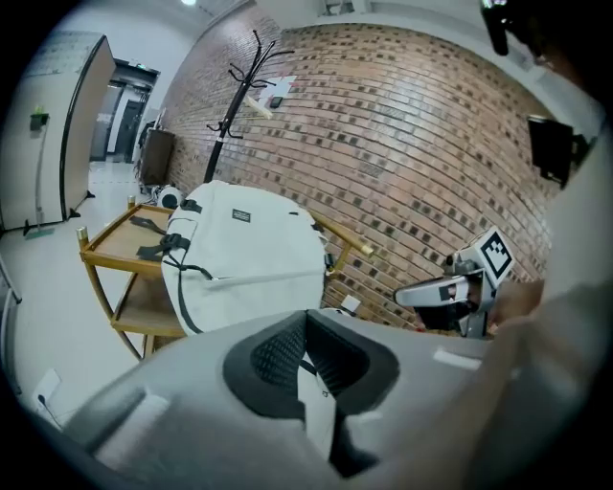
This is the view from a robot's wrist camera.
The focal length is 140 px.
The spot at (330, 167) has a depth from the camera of 0.753 metres.
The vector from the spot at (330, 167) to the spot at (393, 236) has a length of 0.510 metres.
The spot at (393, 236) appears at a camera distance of 0.677 metres.
